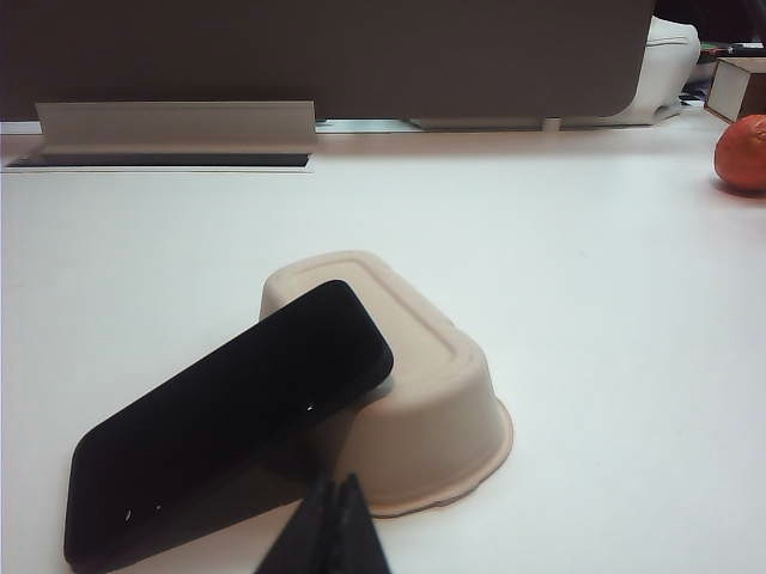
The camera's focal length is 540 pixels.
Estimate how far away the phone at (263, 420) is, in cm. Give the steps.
Real size ≈ 16.3 cm
Endpoints: (64, 547), (387, 343)
Size in pixels = √((387 - 64)² + (547 - 343)²) = 382 px
Depth = focal length × real size / size in pixels = 540 × 16.3 / 382 = 23.0 cm
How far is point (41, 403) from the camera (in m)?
0.320
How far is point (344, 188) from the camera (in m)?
0.602
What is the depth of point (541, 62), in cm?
69.9
